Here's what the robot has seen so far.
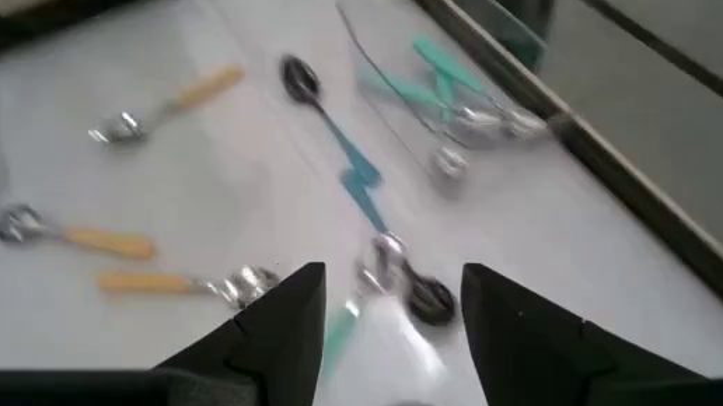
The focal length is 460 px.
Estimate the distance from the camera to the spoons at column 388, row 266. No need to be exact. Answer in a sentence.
I'd estimate 0.43m.

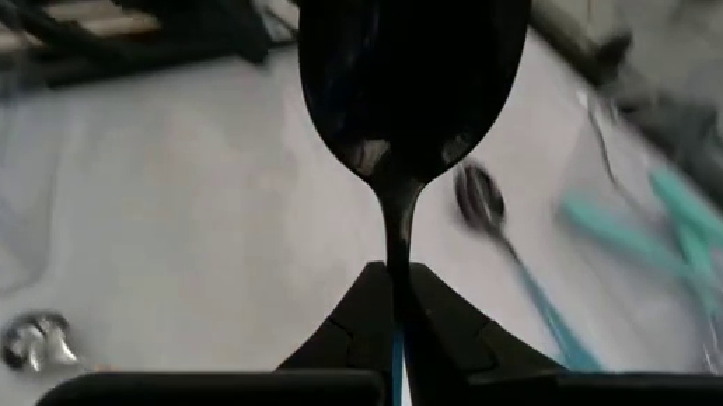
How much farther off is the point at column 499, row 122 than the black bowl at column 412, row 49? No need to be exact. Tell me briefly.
0.39m.

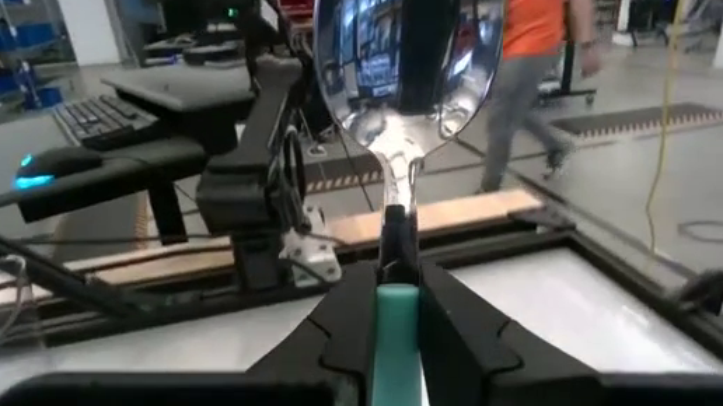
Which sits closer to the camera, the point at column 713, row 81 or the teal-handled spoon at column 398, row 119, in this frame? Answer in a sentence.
The teal-handled spoon at column 398, row 119 is closer to the camera.

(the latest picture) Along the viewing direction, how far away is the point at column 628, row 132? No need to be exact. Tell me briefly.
About 3.56m from the camera.

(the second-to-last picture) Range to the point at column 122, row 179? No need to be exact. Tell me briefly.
Approximately 0.41m.

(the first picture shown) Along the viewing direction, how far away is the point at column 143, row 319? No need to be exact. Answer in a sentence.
Its depth is about 0.43m.

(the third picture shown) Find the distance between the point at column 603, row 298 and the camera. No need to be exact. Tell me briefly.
0.46m.

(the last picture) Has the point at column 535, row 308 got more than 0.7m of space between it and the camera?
No

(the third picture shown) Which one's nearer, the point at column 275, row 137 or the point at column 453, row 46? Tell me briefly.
The point at column 453, row 46, I think.

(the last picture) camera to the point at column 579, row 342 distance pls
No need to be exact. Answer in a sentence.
The depth is 0.41m.

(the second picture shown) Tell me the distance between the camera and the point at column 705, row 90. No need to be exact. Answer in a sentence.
It's roughly 1.93m from the lens.

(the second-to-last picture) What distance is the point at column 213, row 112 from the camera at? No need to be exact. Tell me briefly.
Maybe 0.47m.

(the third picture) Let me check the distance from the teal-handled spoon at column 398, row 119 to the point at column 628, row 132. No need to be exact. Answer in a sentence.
They're about 4.07m apart.

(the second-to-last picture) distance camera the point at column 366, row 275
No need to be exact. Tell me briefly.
Somewhere near 0.10m.

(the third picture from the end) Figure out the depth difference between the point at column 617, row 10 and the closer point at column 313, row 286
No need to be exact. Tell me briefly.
About 1.82m further away.

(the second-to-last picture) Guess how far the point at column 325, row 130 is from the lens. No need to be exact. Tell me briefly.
Around 0.09m.

